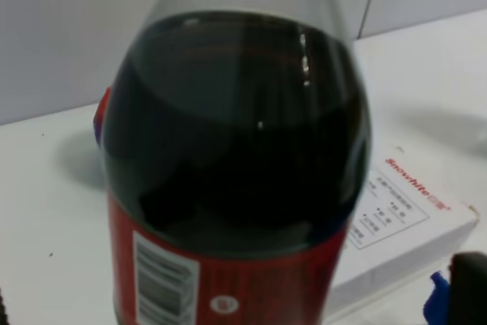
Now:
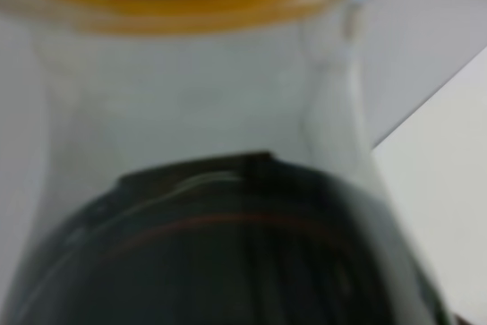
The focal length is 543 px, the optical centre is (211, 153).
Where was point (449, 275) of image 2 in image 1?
[454, 94]
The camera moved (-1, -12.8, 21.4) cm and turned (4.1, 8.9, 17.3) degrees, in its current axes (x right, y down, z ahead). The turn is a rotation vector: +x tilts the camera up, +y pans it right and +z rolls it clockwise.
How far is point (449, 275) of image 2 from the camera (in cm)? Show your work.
Same point in image 1: (454, 94)
Lens distortion: small
With the camera's turn undone = (454, 94) rotated by (-4.1, -8.9, -17.3) degrees = (337, 81)
Parallax in y = 81 − 275 = -194 px
Pixels from centre = 81 − 153 = -72 px
Depth = (focal length × move down − pixels from centre × move ahead) / parallax = (543 × (-12.8) − (-72) × 21.4) / (-194) = (-6950.4 − (-1540.8)) / (-194) = -5409.6 / (-194) = 27.9 cm
